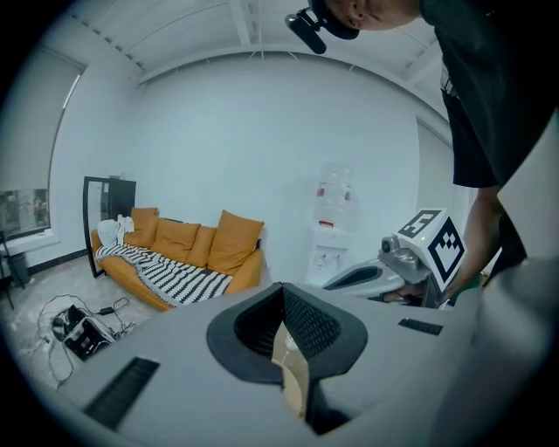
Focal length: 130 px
### closer to camera: the point at <346, 198> or the point at <308, 221>?
The point at <346, 198>

### For this image, determine the depth of the point at <249, 200>. In metres, please.
About 1.27 m

### What is the depth value of the point at <374, 239>? In metres, please.
About 1.31 m

### How much distance separates the camera from the point at <160, 224>? In metres, please.
About 1.13 m

### dist the point at <249, 200> to the point at <246, 102>? In metres, please.
About 1.10 m

### What's the camera depth reading for the point at <300, 189>? In metres, please.
About 1.25 m

